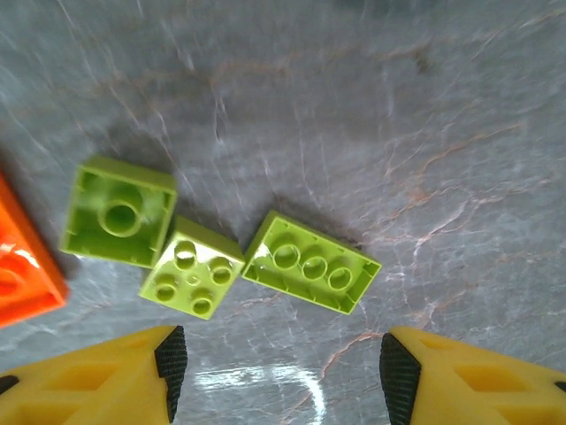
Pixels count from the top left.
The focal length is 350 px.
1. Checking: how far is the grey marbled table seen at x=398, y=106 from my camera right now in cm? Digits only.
15.9
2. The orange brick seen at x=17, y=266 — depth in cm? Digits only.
12.7
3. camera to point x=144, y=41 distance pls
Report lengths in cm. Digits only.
12.3
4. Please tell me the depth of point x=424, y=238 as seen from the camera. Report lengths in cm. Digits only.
19.2
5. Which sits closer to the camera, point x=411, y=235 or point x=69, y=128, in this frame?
point x=69, y=128
